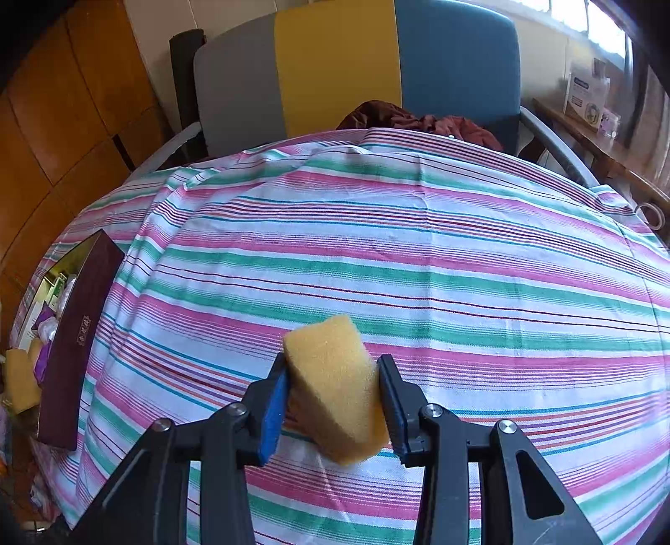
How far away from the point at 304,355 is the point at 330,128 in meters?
0.801

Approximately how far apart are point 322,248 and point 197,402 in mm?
159

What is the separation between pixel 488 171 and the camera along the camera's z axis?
0.250m

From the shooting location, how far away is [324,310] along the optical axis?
0.609ft

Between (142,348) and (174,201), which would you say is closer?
(142,348)

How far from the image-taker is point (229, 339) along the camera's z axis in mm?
180

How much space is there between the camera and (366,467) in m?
0.123

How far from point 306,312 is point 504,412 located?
0.512 feet

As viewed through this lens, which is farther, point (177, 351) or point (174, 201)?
point (174, 201)

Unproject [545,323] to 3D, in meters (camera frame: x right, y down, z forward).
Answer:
(0.167, 0.024, 0.151)

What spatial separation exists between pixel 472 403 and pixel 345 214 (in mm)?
194

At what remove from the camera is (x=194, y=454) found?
6.0cm

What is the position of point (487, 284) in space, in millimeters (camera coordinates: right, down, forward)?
(122, -7, 178)

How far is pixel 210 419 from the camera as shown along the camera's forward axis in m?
0.070

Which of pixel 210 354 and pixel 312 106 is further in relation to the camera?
pixel 312 106

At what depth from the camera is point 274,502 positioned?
113mm

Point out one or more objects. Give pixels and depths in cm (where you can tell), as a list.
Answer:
- wooden wall (54, 125)
- yellow sponge (335, 385): 10.2 cm
- striped tablecloth (418, 251): 20.5 cm
- white box (584, 94)

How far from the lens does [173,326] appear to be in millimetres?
191
